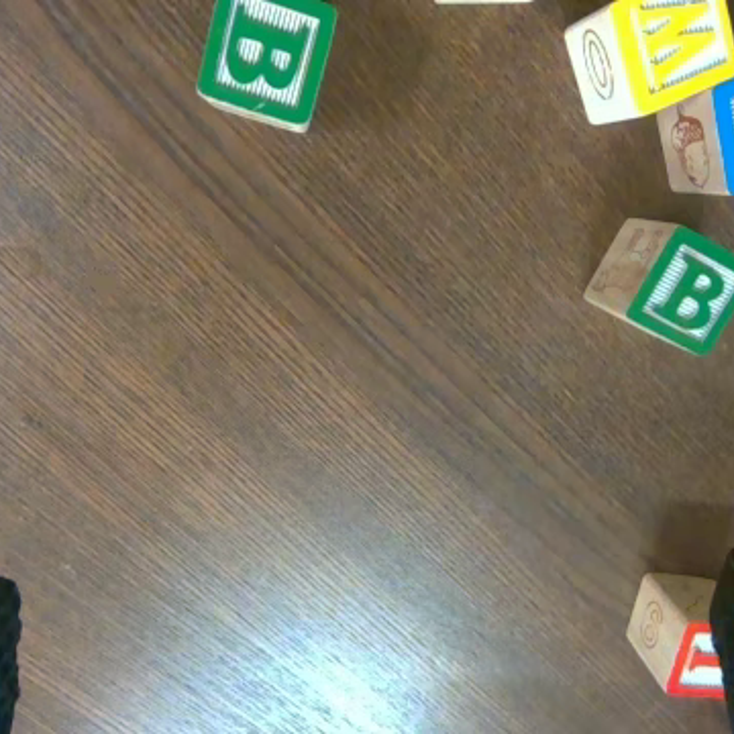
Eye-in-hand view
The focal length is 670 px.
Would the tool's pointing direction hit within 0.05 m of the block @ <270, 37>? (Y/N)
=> N
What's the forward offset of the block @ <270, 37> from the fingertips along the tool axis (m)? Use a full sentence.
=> Depth-wise, along the approach, the block @ <270, 37> lies in front of the fingers by 0.116 m.
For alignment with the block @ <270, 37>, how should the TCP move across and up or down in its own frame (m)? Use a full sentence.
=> The alignment correction needed for the block @ <270, 37> in the end effector's frame is 0.019 m to the left and 0.074 m up.
